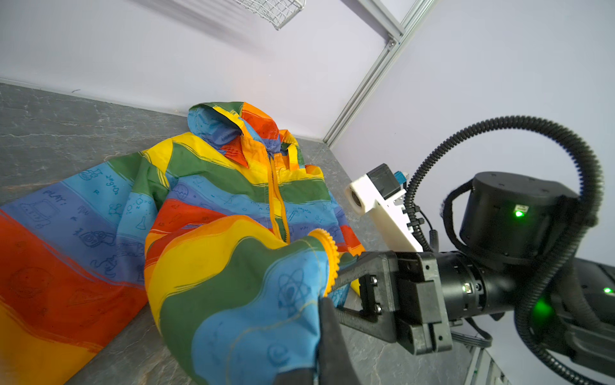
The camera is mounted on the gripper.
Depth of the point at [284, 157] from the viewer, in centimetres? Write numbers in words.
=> Fifty-three centimetres
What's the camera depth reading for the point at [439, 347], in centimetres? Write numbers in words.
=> Fifteen centimetres
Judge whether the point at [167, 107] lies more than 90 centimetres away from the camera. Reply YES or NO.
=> NO
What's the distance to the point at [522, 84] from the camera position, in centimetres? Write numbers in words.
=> Fifty centimetres
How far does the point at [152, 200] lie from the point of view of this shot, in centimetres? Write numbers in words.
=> Twenty-nine centimetres
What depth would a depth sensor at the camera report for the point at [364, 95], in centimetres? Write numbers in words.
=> Seventy-seven centimetres
